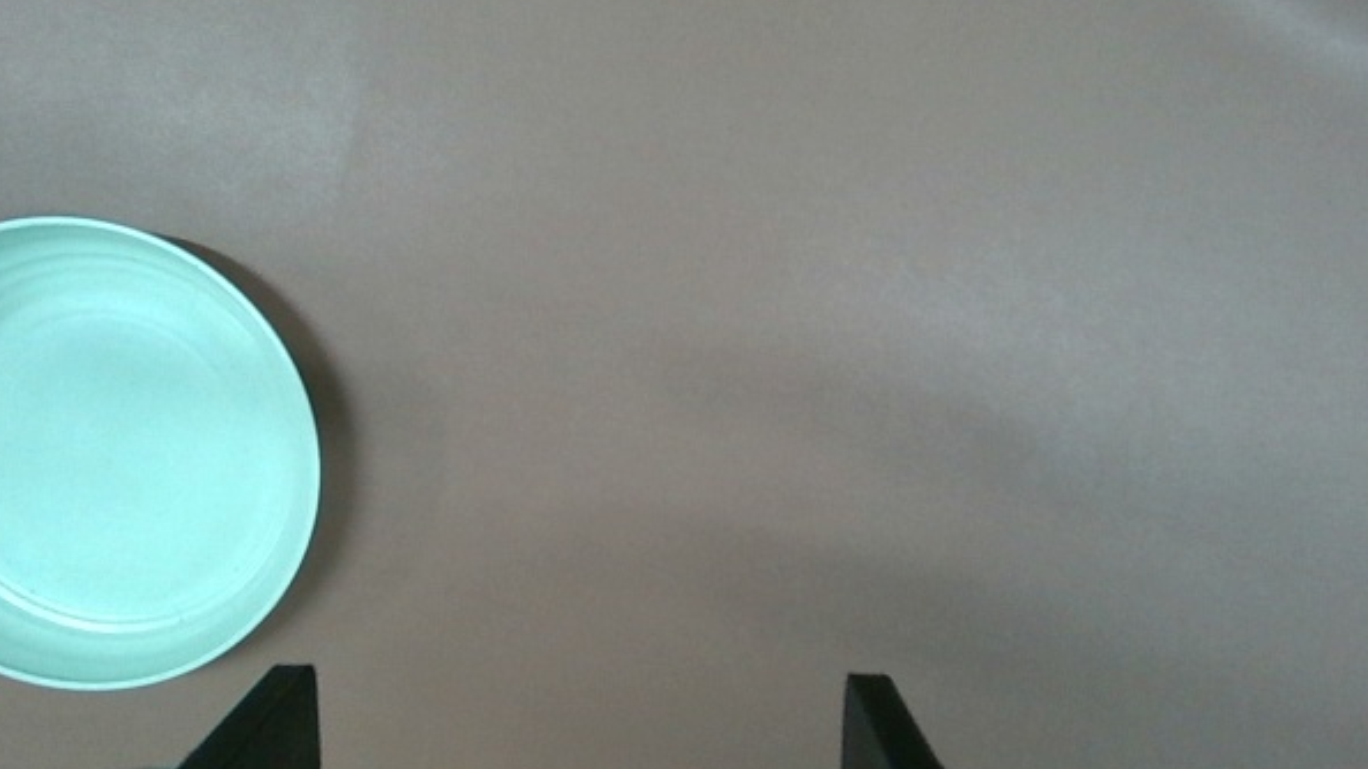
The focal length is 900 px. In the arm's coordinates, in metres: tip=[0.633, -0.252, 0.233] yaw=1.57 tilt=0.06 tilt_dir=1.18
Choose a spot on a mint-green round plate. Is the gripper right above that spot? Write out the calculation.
Mint-green round plate: pixel (107, 438)
Where the gripper would land: (586, 467)
Offset right in the picture ~ -0.208 m
Offset up in the picture ~ 0.019 m
Picture right, in the arm's axes = (cos(yaw), sin(yaw)) = (cos(1.57), sin(1.57)) = (0.001, 1.000)
Picture up, in the arm's axes = (-sin(yaw), cos(yaw)) = (-1.000, 0.001)
Move = offset right * picture right + offset up * picture up = -0.208 * (0.001, 1.000) + 0.019 * (-1.000, 0.001) = (-0.019, -0.208) m
New position = tip + move = (0.633, -0.252) + (-0.019, -0.208) = (0.614, -0.460) m
Distance to move = sqrt((-0.019)**2 + (-0.208)**2) = 0.209 m
Lined up (within 0.02 m)? 0.209 >= 0.02, so no
